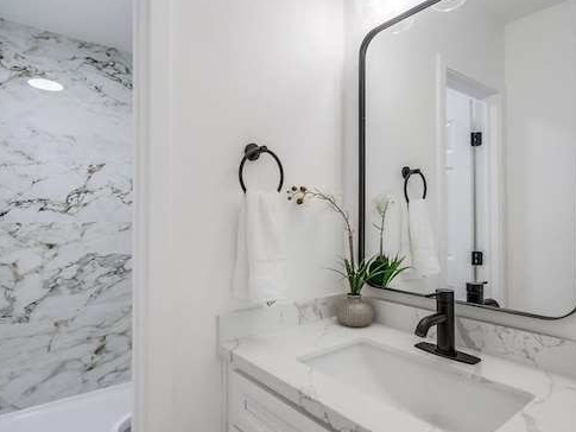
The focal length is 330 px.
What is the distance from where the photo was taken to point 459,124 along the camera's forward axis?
1106mm

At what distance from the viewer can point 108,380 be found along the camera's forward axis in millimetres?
2204

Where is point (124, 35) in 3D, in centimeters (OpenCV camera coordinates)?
(-107, -117, 213)

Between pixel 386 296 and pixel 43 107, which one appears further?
pixel 43 107

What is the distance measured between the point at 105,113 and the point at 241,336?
6.43ft

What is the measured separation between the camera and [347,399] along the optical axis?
2.33ft

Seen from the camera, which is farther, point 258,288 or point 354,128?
point 354,128

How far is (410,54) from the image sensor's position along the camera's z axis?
4.02 ft

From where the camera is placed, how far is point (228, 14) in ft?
3.51

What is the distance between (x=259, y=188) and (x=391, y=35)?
74cm

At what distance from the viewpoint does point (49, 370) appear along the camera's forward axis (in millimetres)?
1963

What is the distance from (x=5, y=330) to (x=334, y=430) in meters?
2.13

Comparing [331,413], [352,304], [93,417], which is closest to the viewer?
[331,413]

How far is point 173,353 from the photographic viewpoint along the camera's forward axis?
92 cm

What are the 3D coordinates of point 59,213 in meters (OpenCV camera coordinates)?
(-1.47, -0.02, 2.03)

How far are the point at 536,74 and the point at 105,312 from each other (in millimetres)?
2510

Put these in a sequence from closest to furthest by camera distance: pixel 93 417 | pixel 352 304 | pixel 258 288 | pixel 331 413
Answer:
pixel 331 413, pixel 258 288, pixel 352 304, pixel 93 417

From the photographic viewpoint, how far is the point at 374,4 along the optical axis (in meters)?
1.25

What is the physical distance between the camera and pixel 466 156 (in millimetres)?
1092

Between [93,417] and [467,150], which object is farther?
[93,417]

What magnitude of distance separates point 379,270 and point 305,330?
36cm

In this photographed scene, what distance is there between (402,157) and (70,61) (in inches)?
85.4

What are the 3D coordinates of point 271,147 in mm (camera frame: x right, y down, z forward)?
(-62, -232, 1153)
